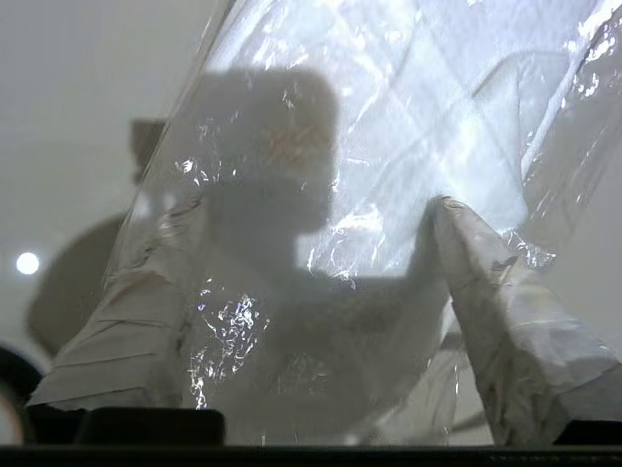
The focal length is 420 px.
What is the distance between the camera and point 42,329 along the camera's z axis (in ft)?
1.223

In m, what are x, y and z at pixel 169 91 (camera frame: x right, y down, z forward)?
(-0.107, -0.107, 0.310)

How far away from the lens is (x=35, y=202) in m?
0.344

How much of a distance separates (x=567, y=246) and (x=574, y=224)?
0.80 inches

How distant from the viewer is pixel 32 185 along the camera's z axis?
0.339m

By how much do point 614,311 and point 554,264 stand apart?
3.07 inches

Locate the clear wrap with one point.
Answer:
(389,130)

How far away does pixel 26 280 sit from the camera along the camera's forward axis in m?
0.361

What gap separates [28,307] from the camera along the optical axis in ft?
1.205

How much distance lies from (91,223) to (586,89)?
0.377m

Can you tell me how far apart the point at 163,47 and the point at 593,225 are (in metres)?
0.378

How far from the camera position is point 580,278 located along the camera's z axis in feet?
1.253

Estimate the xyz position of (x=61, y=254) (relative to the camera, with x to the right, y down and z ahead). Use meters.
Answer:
(-0.220, 0.018, 0.356)

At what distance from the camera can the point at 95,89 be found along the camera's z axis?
1.020ft

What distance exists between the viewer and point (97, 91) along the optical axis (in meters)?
0.311
